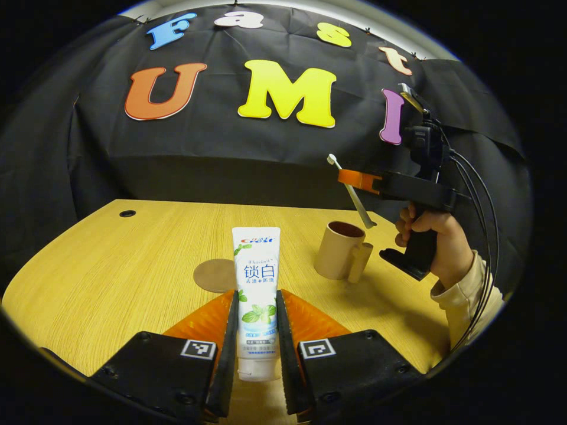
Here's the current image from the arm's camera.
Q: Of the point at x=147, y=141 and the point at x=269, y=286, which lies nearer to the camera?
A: the point at x=269, y=286
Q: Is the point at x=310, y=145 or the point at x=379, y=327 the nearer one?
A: the point at x=379, y=327
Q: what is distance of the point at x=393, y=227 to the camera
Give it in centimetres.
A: 63.4 cm
